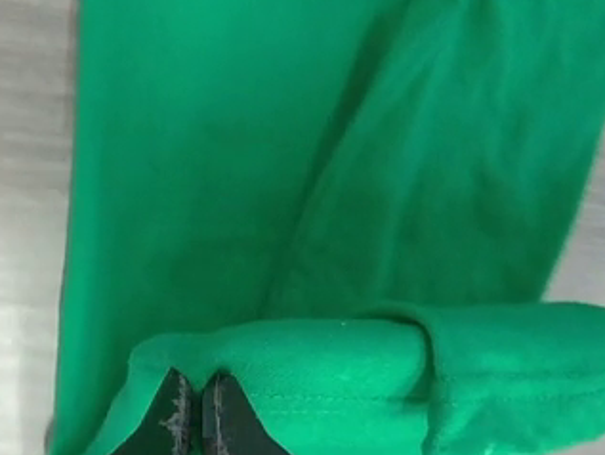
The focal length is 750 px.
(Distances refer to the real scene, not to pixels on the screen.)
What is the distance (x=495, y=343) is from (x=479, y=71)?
117 mm

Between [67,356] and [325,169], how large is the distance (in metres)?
0.108

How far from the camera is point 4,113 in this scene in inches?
8.73

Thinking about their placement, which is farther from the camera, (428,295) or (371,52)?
(428,295)

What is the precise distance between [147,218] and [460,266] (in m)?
0.120

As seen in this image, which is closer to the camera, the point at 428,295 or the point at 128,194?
the point at 128,194

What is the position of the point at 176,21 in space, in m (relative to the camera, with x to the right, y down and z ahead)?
(-0.038, -0.062, 0.229)

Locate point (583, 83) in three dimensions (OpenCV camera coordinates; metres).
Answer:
(0.101, -0.052, 0.289)

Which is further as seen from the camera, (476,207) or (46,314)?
(476,207)

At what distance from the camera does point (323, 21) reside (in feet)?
0.800

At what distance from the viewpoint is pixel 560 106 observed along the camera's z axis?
28.8 centimetres

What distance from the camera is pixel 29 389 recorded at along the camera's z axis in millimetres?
250

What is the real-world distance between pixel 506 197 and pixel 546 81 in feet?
0.141

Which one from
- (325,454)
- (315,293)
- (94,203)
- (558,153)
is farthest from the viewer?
(558,153)

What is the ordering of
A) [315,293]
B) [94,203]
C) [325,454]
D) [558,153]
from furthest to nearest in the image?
[558,153]
[315,293]
[94,203]
[325,454]

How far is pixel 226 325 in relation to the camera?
26.1cm

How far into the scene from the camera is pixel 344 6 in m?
0.244

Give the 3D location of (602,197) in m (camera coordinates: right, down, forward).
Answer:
(0.119, -0.011, 0.315)

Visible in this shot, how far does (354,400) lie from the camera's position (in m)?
0.166

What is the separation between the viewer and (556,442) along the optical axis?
19.4 centimetres

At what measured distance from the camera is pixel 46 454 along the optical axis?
0.260 meters

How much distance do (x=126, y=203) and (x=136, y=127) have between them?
0.082 feet

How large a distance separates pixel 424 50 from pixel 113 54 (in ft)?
0.326
